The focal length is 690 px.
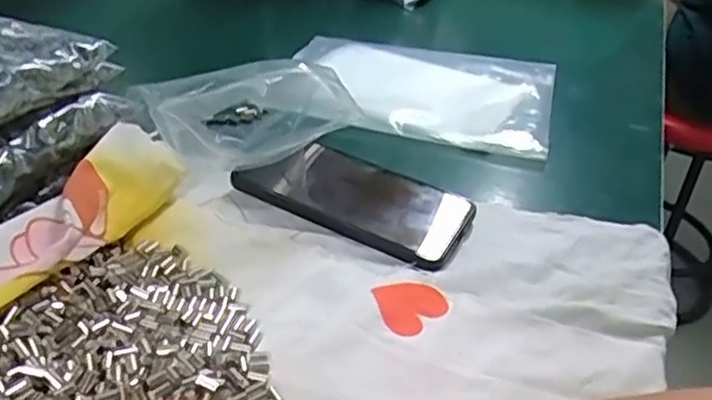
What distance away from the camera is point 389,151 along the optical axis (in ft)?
1.875

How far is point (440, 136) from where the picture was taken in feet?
1.928

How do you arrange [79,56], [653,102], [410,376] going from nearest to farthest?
1. [410,376]
2. [79,56]
3. [653,102]

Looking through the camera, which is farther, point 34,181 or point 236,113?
point 236,113

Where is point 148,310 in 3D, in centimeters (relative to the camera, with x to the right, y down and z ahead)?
(-11.3, 6.0, 37.4)

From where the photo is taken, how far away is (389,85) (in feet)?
2.350

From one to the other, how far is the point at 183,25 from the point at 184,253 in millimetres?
649

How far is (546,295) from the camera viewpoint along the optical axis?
1.396 feet

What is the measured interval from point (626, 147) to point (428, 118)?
179 mm

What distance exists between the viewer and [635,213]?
0.524 meters

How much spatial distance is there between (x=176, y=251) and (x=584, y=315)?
25.2 centimetres

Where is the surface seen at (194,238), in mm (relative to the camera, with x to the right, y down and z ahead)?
(-104, 25, 442)

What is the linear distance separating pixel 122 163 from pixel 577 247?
31.1 centimetres

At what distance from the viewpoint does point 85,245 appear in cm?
40.2

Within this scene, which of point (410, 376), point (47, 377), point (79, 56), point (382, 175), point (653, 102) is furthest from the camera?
point (653, 102)

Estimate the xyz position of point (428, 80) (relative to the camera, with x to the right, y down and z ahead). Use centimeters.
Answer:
(7.4, -12.3, 70.3)

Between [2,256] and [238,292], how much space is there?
0.127 meters

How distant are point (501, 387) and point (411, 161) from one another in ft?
0.796

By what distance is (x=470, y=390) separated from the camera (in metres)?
0.359

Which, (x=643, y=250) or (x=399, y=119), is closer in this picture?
(x=643, y=250)

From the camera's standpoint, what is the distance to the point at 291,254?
0.432m

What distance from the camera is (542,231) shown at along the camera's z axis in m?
0.482

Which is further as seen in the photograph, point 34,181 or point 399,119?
point 399,119
